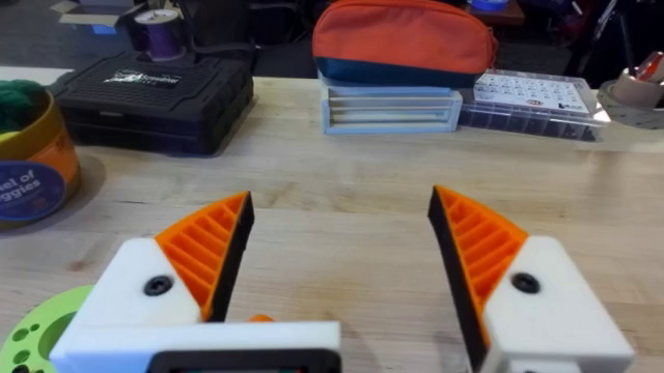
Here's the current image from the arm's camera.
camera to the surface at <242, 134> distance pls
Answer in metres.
0.512 m.
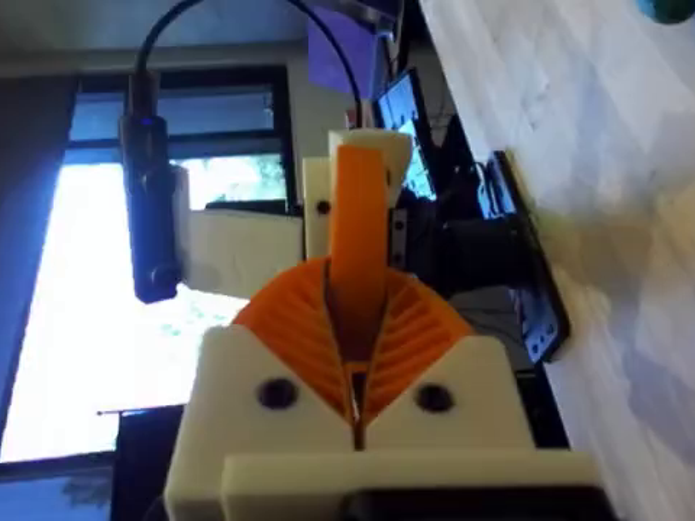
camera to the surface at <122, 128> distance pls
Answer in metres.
0.334 m.
